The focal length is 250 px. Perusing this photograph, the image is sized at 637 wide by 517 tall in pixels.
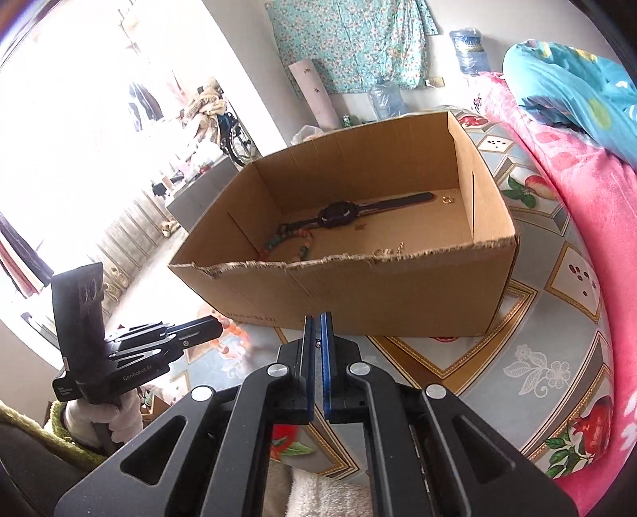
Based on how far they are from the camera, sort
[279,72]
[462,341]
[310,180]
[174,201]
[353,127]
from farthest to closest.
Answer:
[279,72] → [174,201] → [310,180] → [353,127] → [462,341]

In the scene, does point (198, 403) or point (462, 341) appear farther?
point (462, 341)

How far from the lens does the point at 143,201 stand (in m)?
2.05

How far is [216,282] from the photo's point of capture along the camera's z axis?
0.21 metres

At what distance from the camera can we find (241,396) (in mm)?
65

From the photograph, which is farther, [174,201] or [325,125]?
[325,125]

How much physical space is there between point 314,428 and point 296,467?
43 mm

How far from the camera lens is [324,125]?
1910mm

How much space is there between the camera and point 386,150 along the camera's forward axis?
286mm

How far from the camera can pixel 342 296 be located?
0.17 m

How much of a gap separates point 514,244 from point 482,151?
1.117 ft

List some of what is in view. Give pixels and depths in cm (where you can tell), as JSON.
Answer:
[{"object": "black watch", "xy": [339, 212], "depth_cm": 33.3}, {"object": "multicoloured bead strand", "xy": [285, 244]}]

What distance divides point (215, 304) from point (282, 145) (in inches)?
72.75

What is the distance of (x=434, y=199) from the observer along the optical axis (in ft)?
0.96

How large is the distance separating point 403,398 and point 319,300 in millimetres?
118

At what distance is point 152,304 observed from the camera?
4.598 ft

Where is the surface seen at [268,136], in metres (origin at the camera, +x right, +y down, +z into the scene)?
(-0.387, -1.038, 1.787)

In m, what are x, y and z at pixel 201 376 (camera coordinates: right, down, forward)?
(-0.144, 0.143, 0.261)
